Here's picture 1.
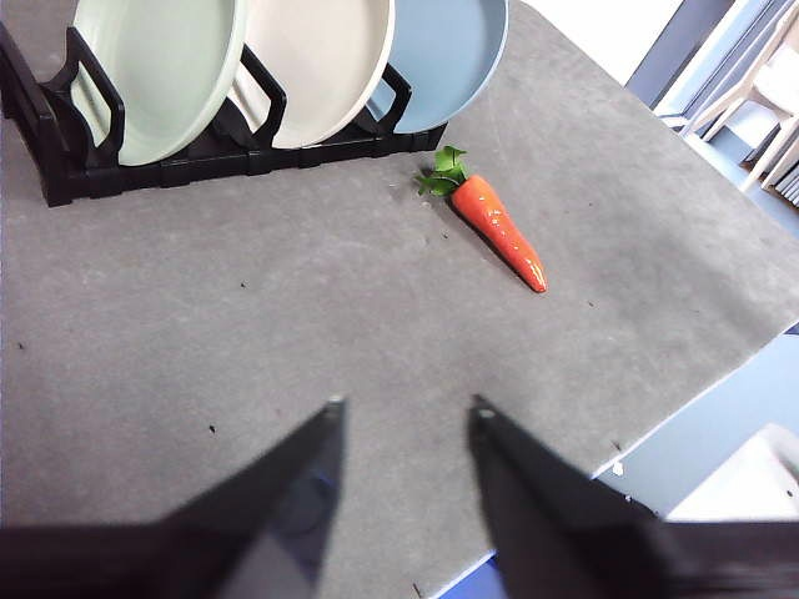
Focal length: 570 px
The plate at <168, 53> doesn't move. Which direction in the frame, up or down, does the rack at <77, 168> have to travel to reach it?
Up.
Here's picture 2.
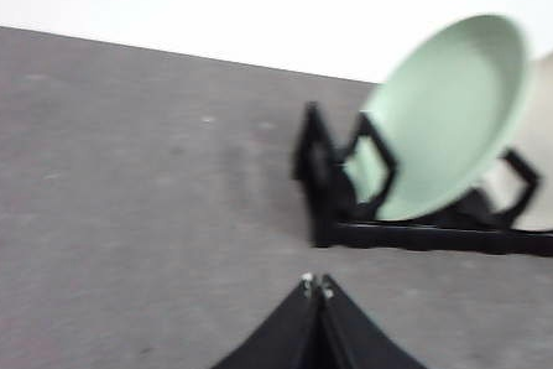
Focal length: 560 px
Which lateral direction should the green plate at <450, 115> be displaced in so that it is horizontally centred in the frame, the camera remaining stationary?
Left.
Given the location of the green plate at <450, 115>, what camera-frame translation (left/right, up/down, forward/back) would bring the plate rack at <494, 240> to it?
Left 40 mm, up 110 mm, back 9 mm.
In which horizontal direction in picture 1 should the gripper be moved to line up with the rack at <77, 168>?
Left.
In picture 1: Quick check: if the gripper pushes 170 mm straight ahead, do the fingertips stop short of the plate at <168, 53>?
Yep.
